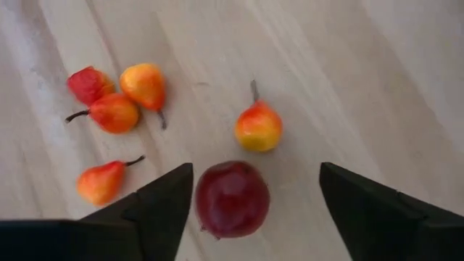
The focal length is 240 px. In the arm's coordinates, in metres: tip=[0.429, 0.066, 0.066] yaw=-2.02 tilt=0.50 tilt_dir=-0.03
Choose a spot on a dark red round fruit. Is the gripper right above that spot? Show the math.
Dark red round fruit: pixel (232, 199)
Going straight down, the gripper lands at: (266, 165)
Error right in the image ~ -0.015 m
Error up in the image ~ -0.016 m
Image right, in the arm's axes = (cos(yaw), sin(yaw)) = (cos(-2.02), sin(-2.02)) = (-0.434, -0.901)
Image up, in the arm's axes = (-sin(yaw), cos(yaw)) = (0.901, -0.434)
Move = error right * image right + error up * image up = -0.015 * (-0.434, -0.901) + (-0.016) * (0.901, -0.434) = (-0.008, 0.020) m
Goal = tip + move = (0.429, 0.066) + (-0.008, 0.020) = (0.421, 0.086) m
Distance to move = sqrt((-0.008)**2 + 0.020**2) = 0.022 m
Lined up (within 0.02 m)? 0.022 >= 0.02, so no
